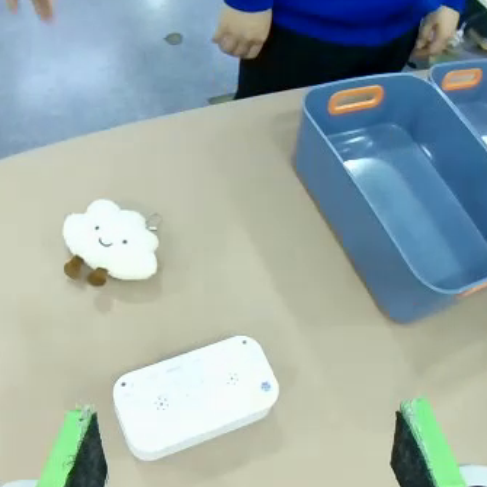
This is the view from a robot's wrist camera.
the plush toy at [109, 240] distance from viewpoint (m) = 0.495
width of the plush toy at [109, 240] (m) = 0.092
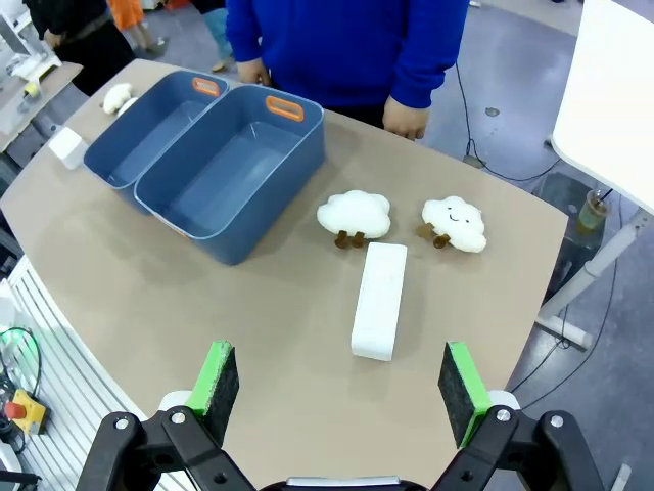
the plush sheep at [355, 214] distance from viewpoint (m) = 0.502
width of the white block at [380, 294] (m) = 0.046
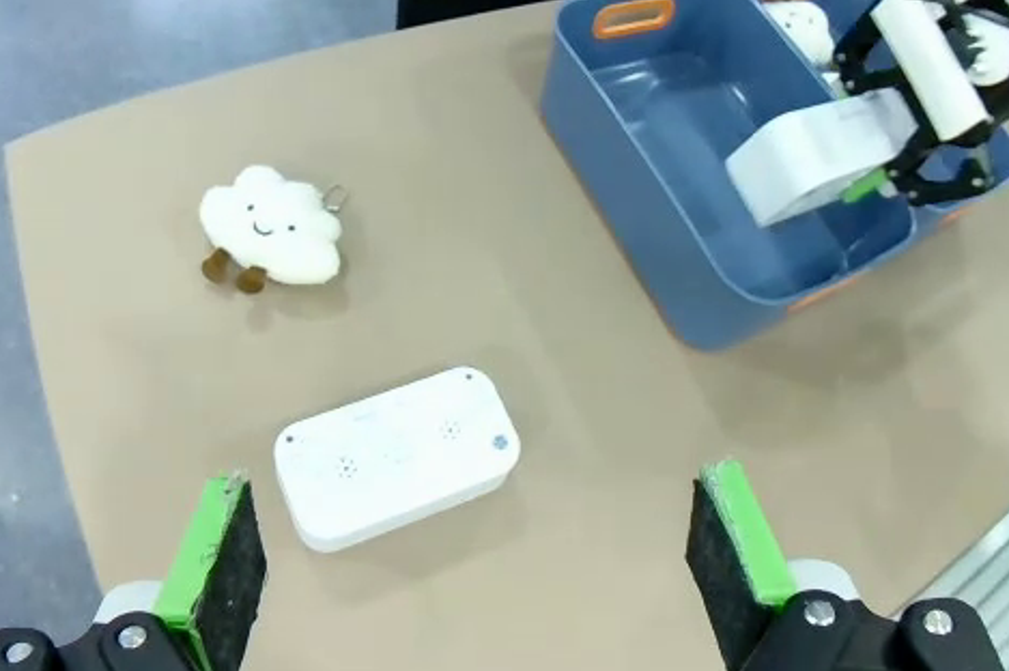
the plush sheep at [269, 226] distance from viewpoint (m) = 0.495
